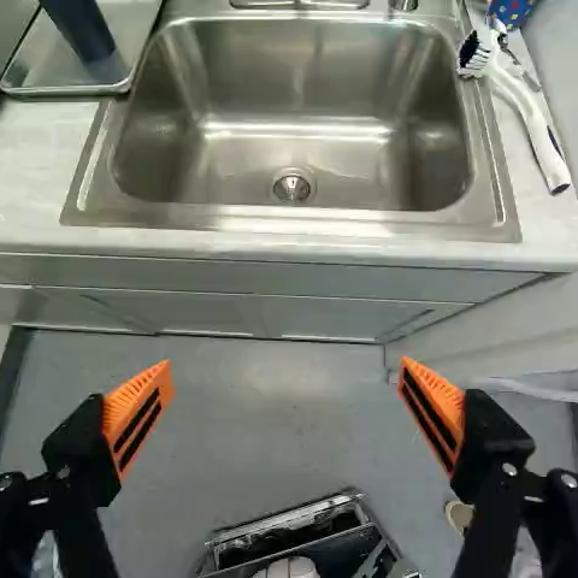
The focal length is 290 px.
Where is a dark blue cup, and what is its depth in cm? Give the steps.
Pixel: (81, 27)
Edge pixels: (71, 47), (106, 23)
Apparent span = sqrt((106 - 71)**2 + (47 - 23)**2) = 42 px
Physical span ~ 6.8 cm
Distance from the camera = focal length * physical span / apparent span = 290 * 6.8 / 42 = 47.0 cm
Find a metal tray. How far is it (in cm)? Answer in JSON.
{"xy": [31, 72], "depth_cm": 45.8}
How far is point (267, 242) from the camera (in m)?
0.380
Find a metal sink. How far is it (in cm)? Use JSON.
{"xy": [283, 222], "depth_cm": 38.5}
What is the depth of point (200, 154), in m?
0.662
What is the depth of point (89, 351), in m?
1.159
